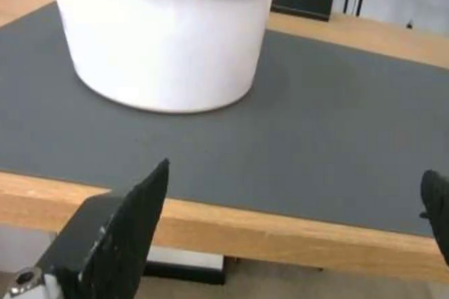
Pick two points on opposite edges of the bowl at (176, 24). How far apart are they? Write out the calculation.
Real size ≈ 17.9 cm
Endpoints: (62, 24), (266, 24)
Apparent size = 266 - 62 = 204 px
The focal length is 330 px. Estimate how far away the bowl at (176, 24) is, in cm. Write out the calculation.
Distance from the camera = focal length × real size / apparent size = 330 × 17.9 / 204 = 29.0 cm
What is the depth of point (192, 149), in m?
0.280
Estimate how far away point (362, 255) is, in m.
0.251
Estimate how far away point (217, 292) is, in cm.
114.4
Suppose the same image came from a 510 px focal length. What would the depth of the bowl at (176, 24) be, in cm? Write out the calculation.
Distance from the camera = focal length × real size / apparent size = 510 × 17.9 / 204 = 44.8 cm
